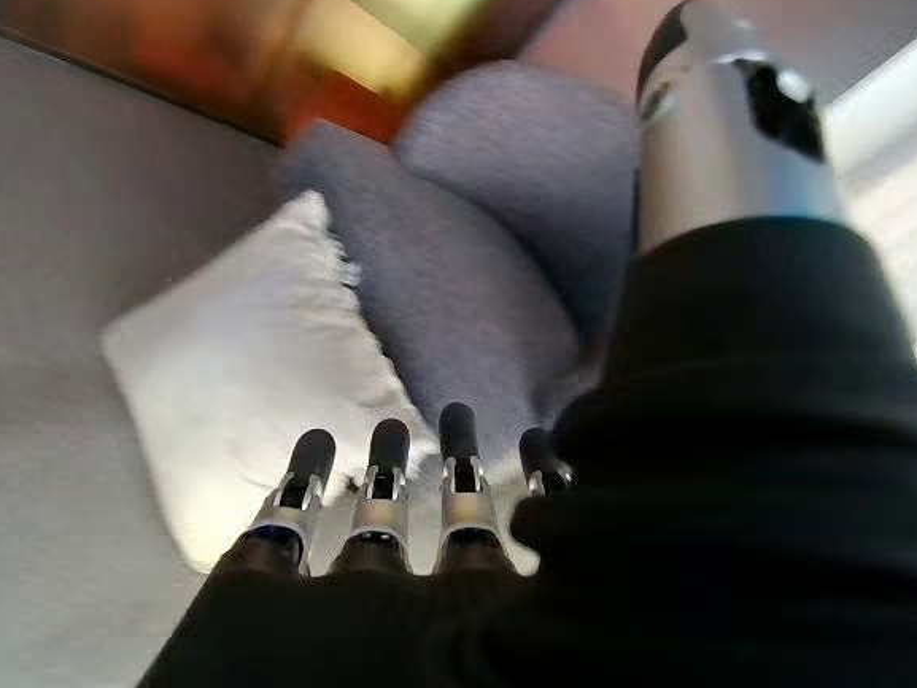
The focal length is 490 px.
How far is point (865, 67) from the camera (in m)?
0.92
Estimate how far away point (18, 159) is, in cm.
81.3
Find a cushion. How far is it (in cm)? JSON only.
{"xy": [259, 378], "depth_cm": 56.4}
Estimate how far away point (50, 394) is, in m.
0.65
